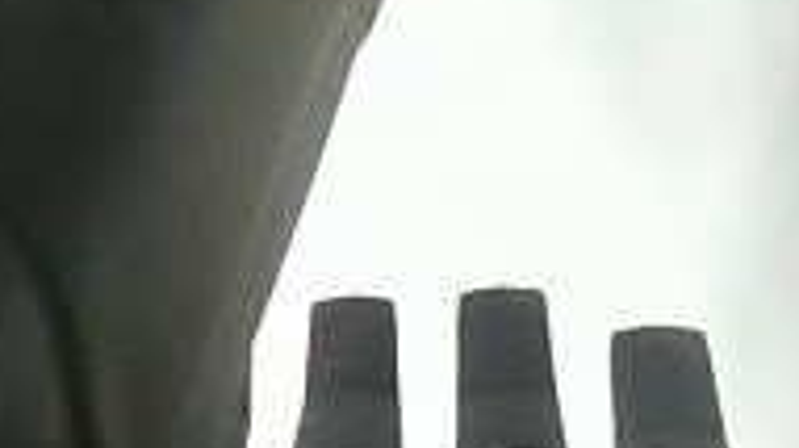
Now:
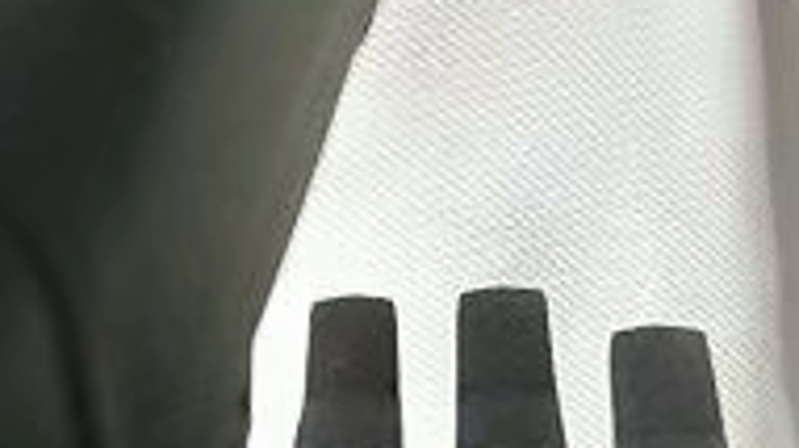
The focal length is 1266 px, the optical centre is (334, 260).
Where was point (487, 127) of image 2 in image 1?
out of view
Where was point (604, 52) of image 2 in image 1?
out of view
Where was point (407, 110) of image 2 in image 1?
out of view
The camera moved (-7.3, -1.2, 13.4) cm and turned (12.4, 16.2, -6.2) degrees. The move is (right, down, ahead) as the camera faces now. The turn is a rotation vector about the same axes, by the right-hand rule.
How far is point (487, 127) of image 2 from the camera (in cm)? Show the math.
Same point in image 1: out of view, so can't triangulate
Depth by eye ~ 39.7 cm
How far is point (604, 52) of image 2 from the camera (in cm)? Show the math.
Same point in image 1: out of view, so can't triangulate
Depth by eye ~ 40.2 cm
